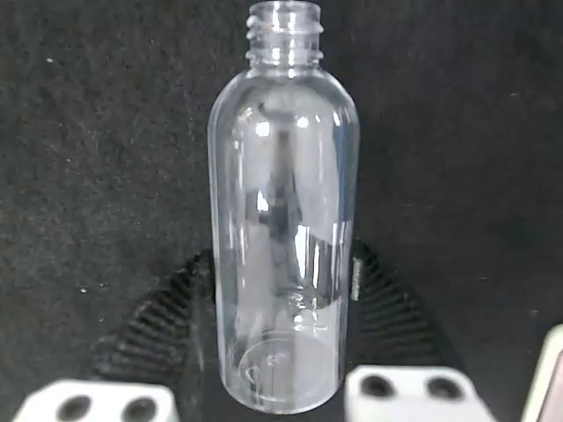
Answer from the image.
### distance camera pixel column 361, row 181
15.0 cm

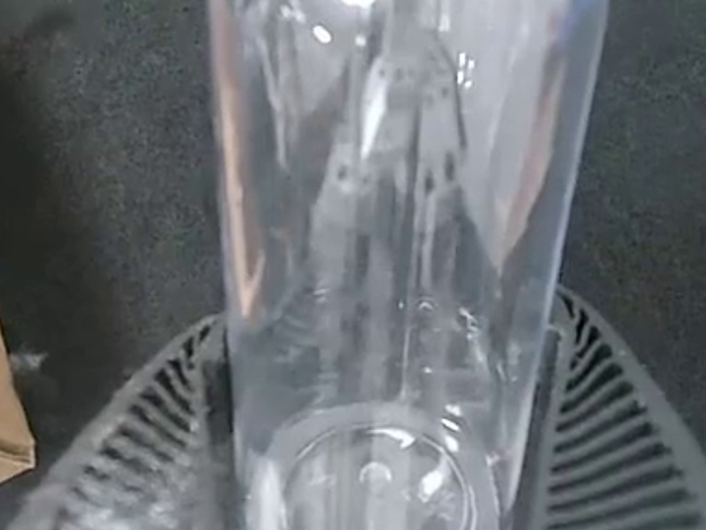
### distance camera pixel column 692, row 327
21.4 cm

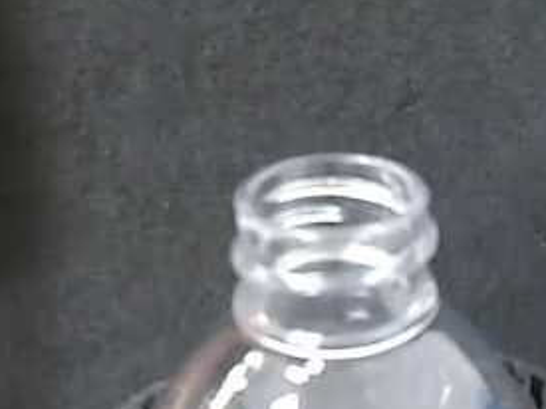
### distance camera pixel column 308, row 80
22.9 cm

